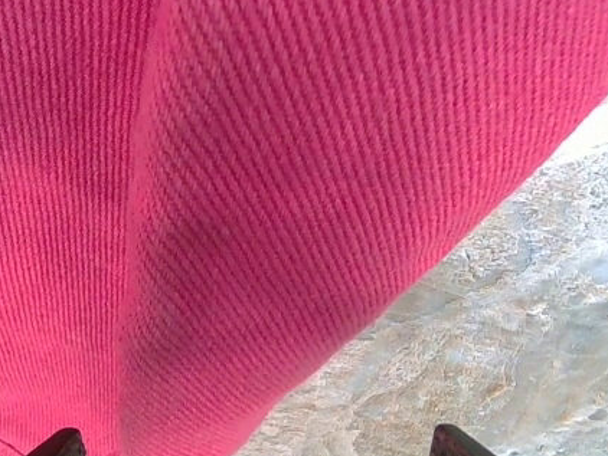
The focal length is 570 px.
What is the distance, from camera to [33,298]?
12.9 centimetres

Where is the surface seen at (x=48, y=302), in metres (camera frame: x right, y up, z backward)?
(-0.062, -0.018, -0.131)

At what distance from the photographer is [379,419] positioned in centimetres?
17.4

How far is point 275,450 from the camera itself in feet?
0.600

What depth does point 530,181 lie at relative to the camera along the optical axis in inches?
5.12

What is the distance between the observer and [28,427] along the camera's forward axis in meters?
0.163

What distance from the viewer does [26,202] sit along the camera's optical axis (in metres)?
0.113

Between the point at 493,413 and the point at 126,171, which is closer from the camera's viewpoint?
the point at 126,171

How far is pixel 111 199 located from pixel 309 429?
0.102m

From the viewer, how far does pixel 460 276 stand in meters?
0.144

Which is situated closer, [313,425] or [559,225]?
[559,225]

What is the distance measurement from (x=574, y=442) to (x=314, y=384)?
85 millimetres

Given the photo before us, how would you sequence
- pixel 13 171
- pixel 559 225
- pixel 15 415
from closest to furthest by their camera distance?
pixel 13 171
pixel 559 225
pixel 15 415

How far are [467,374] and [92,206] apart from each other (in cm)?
11.2

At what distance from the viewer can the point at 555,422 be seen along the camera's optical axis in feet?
0.573

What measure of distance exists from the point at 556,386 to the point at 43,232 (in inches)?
5.69

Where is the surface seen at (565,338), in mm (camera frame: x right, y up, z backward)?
(70, -30, -156)

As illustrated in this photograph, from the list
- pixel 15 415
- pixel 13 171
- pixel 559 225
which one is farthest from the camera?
pixel 15 415

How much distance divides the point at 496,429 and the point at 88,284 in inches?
5.11

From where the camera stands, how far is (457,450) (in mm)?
81

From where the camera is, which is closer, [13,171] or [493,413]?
[13,171]

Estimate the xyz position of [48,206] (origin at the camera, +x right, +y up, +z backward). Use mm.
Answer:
(-54, 5, -115)
